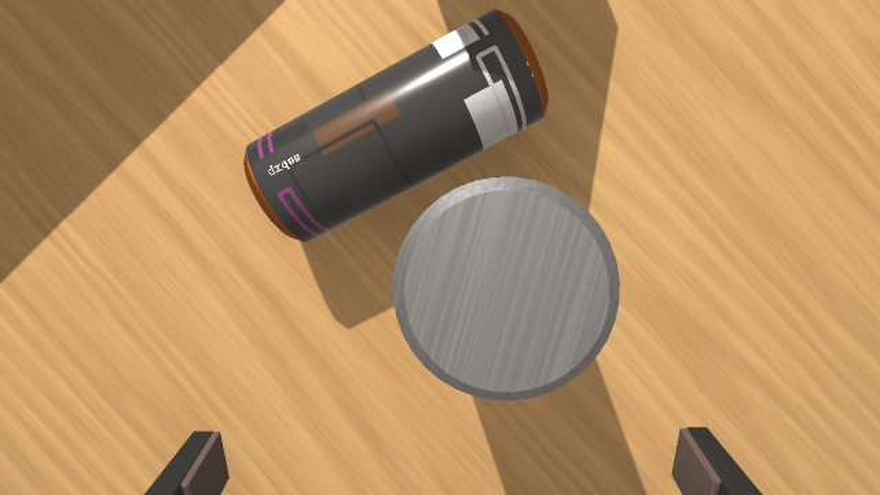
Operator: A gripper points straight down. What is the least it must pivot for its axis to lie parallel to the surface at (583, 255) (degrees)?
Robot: 90
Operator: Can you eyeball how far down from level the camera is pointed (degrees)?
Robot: 85
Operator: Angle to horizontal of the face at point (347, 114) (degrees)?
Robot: 25
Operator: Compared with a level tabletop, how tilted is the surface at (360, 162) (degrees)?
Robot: 22
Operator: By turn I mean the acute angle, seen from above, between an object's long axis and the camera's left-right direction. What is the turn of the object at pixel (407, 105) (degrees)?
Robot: 27
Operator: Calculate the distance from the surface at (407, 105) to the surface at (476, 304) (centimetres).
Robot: 10
